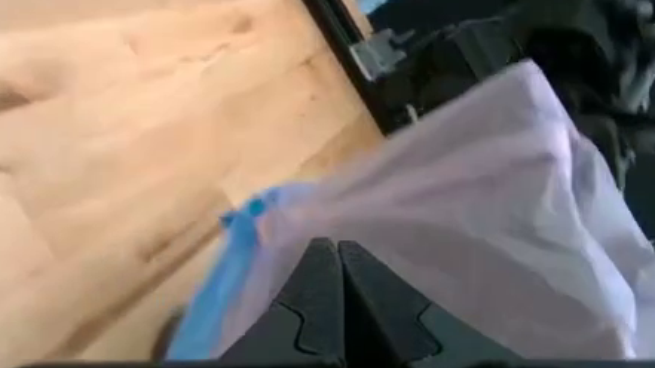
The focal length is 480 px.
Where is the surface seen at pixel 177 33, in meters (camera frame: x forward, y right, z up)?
(0.401, -0.128, 0.128)

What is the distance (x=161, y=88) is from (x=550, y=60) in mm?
270

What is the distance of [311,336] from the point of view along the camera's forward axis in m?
0.063

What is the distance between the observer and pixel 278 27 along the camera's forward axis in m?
0.548

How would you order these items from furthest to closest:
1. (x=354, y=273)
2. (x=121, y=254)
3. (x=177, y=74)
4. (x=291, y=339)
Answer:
(x=177, y=74)
(x=121, y=254)
(x=354, y=273)
(x=291, y=339)

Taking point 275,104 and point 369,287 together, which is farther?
point 275,104

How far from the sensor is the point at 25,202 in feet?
0.809

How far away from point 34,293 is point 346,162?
36.9 centimetres

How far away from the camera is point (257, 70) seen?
1.568 feet

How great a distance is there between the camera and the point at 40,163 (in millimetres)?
262

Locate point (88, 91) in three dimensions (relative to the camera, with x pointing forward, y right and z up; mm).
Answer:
(305, -158, 61)

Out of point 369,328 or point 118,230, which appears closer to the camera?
point 369,328

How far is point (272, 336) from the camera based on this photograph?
63 millimetres

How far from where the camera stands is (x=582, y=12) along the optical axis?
25.9 cm

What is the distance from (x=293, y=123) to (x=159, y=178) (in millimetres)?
194

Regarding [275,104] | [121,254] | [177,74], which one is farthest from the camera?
[275,104]

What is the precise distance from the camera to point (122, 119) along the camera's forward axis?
1.051ft

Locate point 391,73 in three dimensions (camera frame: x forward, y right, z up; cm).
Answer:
(63.8, 8.2, 14.5)

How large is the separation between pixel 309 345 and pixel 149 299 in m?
0.252

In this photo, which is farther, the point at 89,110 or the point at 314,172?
the point at 314,172

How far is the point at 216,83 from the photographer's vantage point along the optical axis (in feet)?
1.366

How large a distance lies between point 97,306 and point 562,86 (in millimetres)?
299

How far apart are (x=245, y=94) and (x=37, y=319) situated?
0.272 metres
